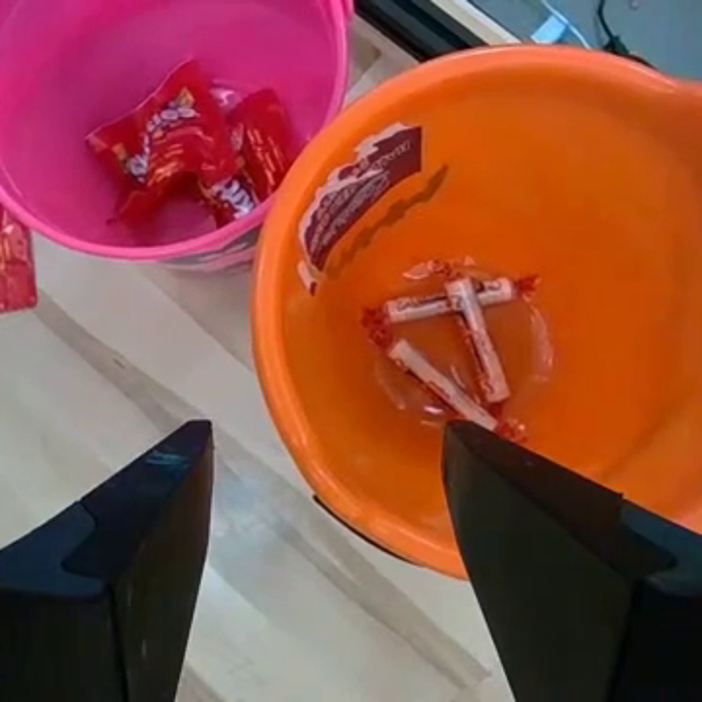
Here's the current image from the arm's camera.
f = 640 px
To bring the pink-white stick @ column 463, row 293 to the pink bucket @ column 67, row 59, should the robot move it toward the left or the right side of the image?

Left

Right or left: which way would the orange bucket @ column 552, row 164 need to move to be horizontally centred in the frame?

Left

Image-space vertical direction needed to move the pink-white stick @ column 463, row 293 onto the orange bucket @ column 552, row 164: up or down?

Up

